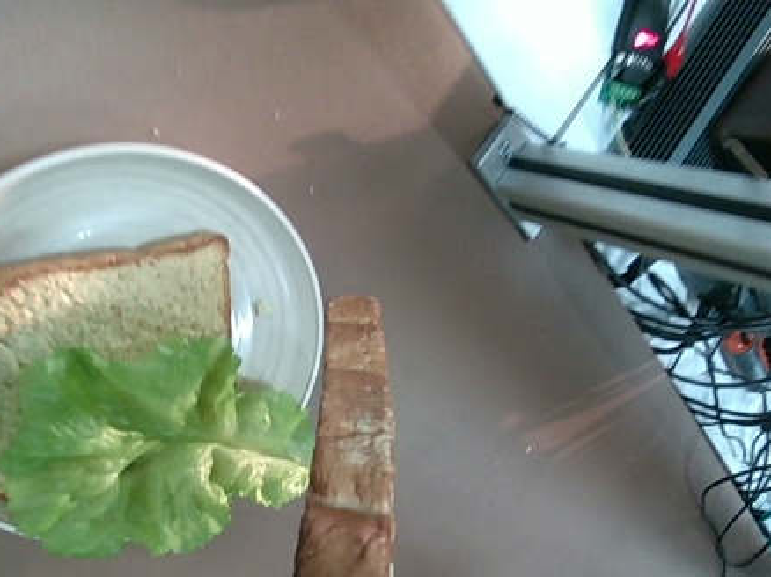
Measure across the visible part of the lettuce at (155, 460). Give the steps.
True size ≈ 10.2 cm
Opposite edges: (142, 355), (167, 554)
Size in the image = sqrt((167 - 142)^2 + (554 - 355)^2) = 201 px
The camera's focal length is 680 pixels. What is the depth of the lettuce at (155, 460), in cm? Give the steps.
Distance = focal length * true size / size in the image = 680 * 10.2 / 201 = 34.5 cm
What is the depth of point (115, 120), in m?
0.306
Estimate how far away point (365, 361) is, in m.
0.180
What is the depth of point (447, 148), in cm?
42.3
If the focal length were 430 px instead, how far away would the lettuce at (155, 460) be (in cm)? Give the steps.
Distance = focal length * true size / size in the image = 430 * 10.2 / 201 = 21.8 cm
